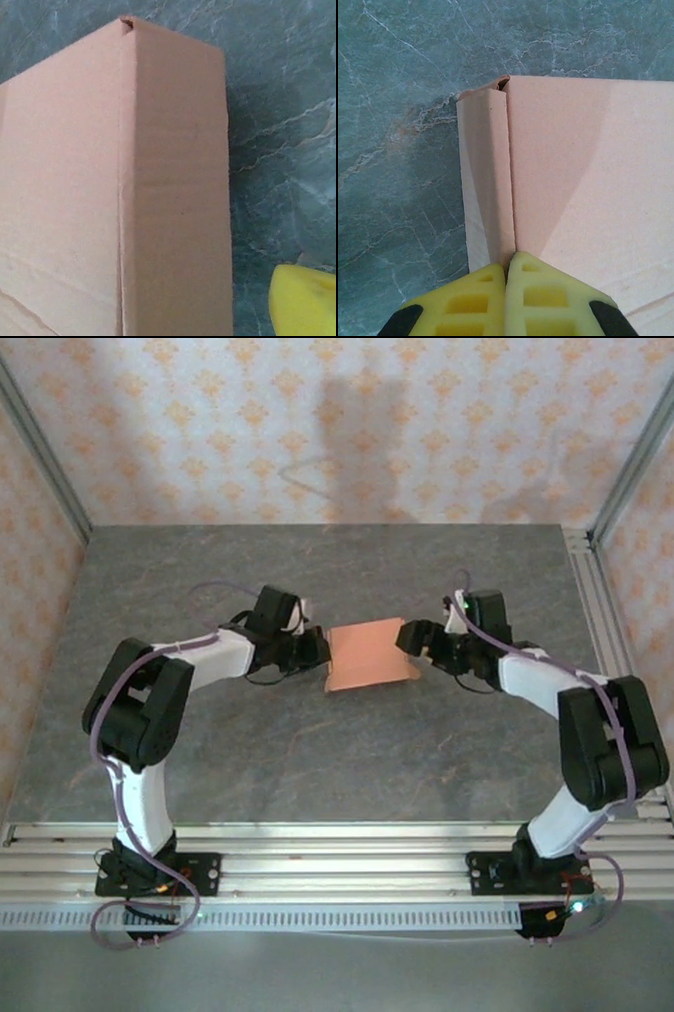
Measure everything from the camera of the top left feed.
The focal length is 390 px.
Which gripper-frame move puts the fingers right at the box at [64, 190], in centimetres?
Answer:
left by 1.8 centimeters; up by 0.1 centimeters; forward by 3.9 centimeters
